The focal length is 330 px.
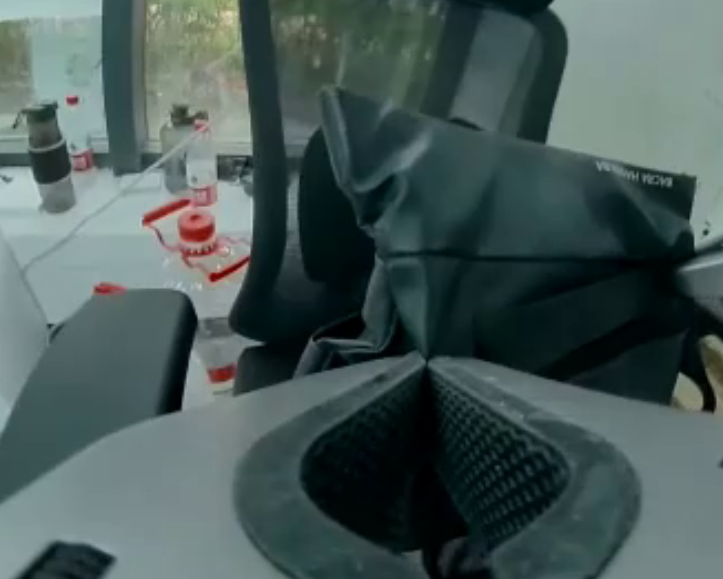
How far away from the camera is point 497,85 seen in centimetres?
41.8

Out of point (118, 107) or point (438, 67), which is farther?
point (118, 107)

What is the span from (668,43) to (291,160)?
0.656 m

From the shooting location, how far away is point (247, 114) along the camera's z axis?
875 millimetres

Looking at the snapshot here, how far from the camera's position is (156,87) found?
0.745m

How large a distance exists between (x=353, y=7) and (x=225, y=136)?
2.335ft

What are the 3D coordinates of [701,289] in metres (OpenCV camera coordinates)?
(0.242, 0.017, 0.174)

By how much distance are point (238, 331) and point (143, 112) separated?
0.720 m

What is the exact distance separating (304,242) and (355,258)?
6.8 cm

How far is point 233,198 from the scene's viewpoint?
2.735ft

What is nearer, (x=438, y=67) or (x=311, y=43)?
(x=311, y=43)

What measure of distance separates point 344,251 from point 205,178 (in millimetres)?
478

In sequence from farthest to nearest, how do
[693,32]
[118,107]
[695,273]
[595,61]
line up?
1. [118,107]
2. [595,61]
3. [693,32]
4. [695,273]

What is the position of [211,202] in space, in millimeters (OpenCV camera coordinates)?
(-357, -189, 753)

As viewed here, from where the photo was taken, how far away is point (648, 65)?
36.5 cm

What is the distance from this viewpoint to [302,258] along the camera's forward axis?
0.419 m

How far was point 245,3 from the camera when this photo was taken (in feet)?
0.967

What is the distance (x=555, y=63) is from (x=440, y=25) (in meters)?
0.227

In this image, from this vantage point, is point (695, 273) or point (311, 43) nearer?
point (695, 273)

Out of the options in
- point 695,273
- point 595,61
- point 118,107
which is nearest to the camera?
point 695,273

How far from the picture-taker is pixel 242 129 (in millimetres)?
907

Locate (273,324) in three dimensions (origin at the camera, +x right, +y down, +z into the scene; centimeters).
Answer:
(-11.5, 4.8, 45.2)

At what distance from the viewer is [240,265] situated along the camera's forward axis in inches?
22.52
